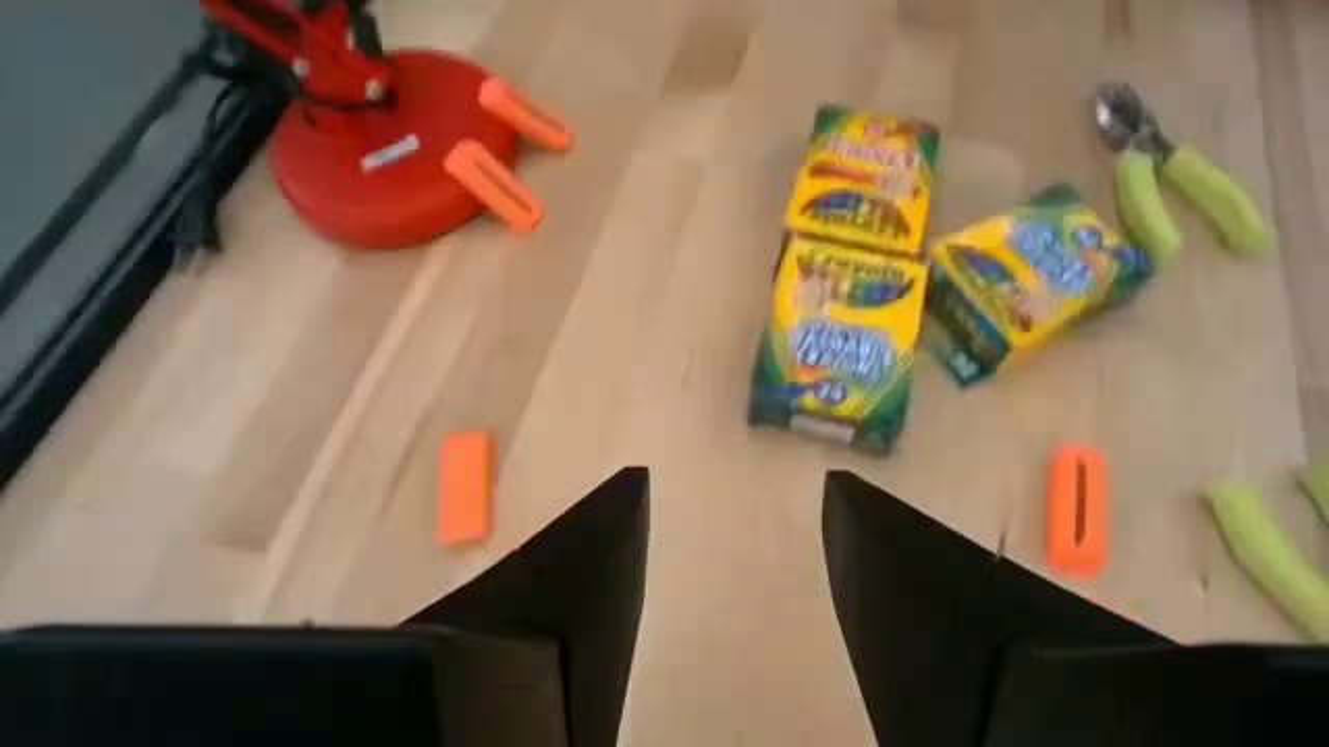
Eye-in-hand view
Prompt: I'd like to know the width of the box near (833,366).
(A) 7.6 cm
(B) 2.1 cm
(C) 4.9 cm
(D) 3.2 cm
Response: (A)

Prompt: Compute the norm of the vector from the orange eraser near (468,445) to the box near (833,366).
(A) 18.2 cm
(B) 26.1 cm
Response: (A)

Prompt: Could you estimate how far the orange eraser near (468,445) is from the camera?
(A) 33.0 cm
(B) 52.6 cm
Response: (A)

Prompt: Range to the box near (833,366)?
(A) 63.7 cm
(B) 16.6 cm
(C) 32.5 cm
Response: (C)

